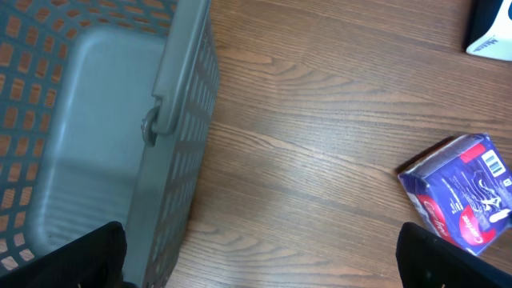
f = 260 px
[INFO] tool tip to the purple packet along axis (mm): 203
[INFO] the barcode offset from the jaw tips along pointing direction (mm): 220
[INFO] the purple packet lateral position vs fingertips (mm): 256 right
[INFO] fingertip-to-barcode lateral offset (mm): 299 right
